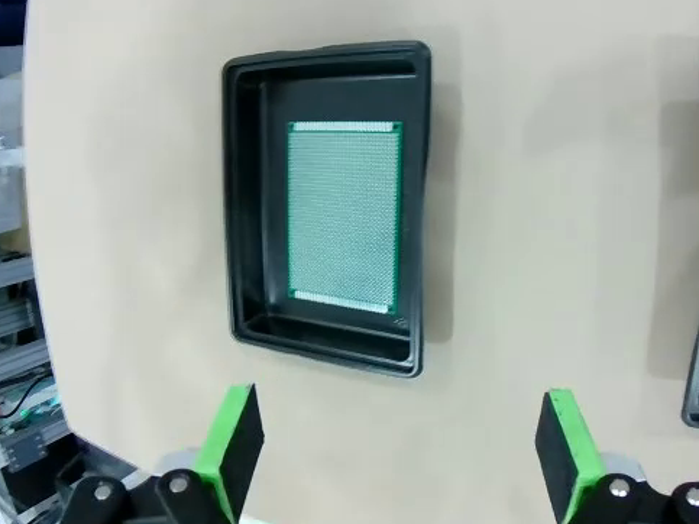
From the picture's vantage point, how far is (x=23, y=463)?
1.309 m

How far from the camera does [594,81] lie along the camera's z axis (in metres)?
0.243

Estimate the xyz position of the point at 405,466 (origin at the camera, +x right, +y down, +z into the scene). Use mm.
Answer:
(38, 145, 346)

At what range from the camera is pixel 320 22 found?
12.16 inches

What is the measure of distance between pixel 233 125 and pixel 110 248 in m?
0.209

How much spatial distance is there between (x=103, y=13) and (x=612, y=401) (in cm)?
51.2

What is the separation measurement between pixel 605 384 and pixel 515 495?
0.334 feet

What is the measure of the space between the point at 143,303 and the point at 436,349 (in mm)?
269

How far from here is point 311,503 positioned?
395mm

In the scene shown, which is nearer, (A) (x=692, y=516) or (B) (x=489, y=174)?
(A) (x=692, y=516)

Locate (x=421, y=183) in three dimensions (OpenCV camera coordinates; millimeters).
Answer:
(38, -42, 270)

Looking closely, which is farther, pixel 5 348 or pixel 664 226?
pixel 5 348

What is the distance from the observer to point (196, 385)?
0.429 m

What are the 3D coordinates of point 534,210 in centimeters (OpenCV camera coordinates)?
(10.2, -2.8, 27.3)

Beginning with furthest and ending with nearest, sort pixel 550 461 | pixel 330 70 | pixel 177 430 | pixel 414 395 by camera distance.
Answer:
pixel 177 430, pixel 414 395, pixel 330 70, pixel 550 461

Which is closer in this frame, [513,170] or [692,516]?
[692,516]

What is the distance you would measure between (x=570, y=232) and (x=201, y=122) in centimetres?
26.9

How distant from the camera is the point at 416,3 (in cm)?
27.9

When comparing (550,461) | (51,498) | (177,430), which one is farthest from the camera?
(51,498)

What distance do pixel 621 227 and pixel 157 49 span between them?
364 mm

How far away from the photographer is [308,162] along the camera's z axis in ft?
1.086

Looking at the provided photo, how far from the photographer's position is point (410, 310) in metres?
0.289

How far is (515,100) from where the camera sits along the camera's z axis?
0.265m
